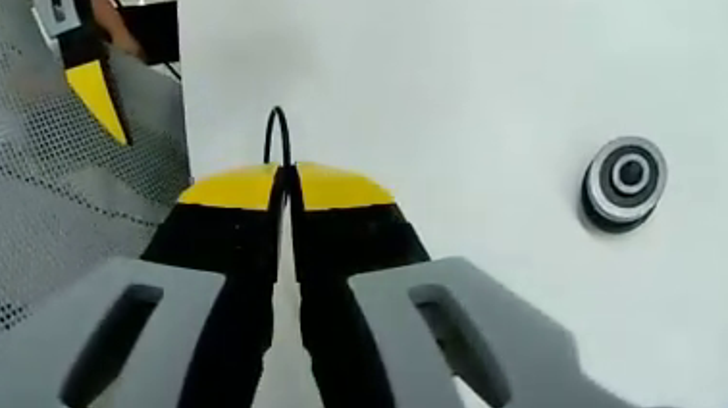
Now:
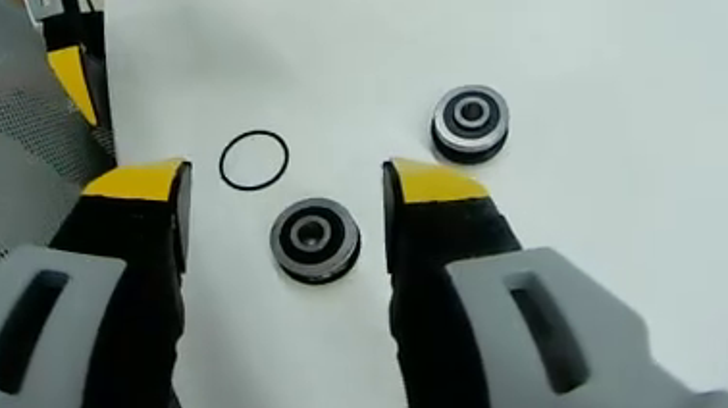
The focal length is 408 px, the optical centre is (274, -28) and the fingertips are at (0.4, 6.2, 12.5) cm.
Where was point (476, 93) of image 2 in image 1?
[634, 148]
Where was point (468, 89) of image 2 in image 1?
[625, 143]
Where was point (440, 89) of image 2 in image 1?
[591, 141]
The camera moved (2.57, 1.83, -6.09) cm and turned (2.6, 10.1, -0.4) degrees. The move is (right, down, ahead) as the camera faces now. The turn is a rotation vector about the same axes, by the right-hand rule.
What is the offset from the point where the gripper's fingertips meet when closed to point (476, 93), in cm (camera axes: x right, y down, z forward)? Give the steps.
In image 1: (634, 148)
Lens distortion: too large to triangulate
Depth ~ 19.7 cm
Right of the camera ~ 11.0 cm
Down from the camera ~ 6.6 cm
From the fingertips = (right, down, depth) - fingertips = (11.0, 6.6, 19.7) - (0.4, 6.2, 12.5) = (10.6, 0.4, 7.2) cm
Between the fingers? no
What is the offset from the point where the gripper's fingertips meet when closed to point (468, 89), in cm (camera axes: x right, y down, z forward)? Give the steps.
In image 1: (625, 143)
Lens distortion: too large to triangulate
Depth ~ 20.1 cm
Right of the camera ~ 10.7 cm
Down from the camera ~ 6.5 cm
From the fingertips = (right, down, depth) - fingertips = (10.7, 6.5, 20.1) - (0.4, 6.2, 12.5) = (10.3, 0.3, 7.6) cm
Between the fingers? no
